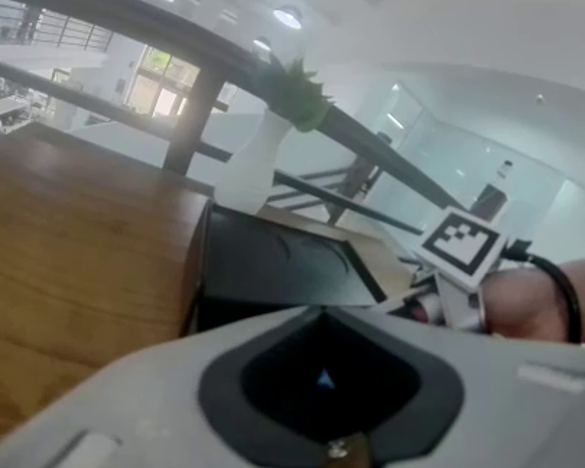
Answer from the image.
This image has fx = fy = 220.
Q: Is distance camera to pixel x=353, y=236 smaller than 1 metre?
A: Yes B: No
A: A
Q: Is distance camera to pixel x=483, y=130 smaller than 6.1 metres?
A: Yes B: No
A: A
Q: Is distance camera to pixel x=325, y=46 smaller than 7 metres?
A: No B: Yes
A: B
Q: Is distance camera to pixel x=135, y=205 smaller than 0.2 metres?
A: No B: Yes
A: A
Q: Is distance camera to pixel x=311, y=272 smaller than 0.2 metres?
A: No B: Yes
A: A
